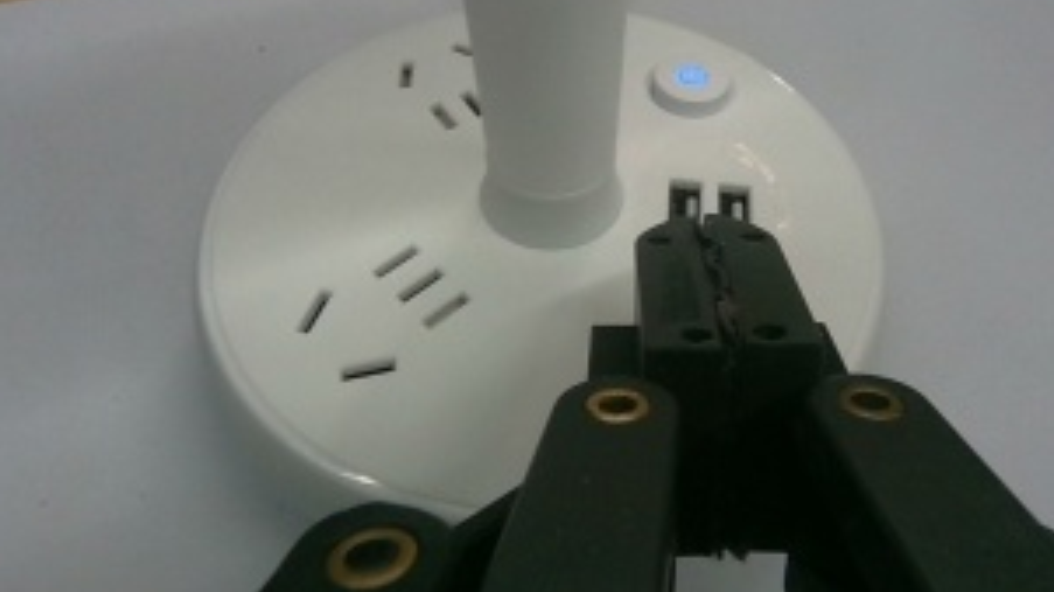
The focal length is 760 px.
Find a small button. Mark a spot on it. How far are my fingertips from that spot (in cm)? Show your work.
Where the fingertips would meet: at (691, 310), depth: about 11.4 cm
Small button: at (691, 82), depth: about 14.9 cm
Forward = object depth - fingertip depth = 14.9 - 11.4 = 3.5 cm
Right of the fingertips: about 0.3 cm
Down from the fingertips: about -4.2 cm
Total distance = sqrt(forward^2 + right^2 + down^2) = sqrt(3.5^2 + 0.3^2 + (-4.2)^2) = 5.5 cm
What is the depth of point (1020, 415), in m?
0.145
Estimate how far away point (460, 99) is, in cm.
14.7
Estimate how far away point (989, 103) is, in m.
0.202
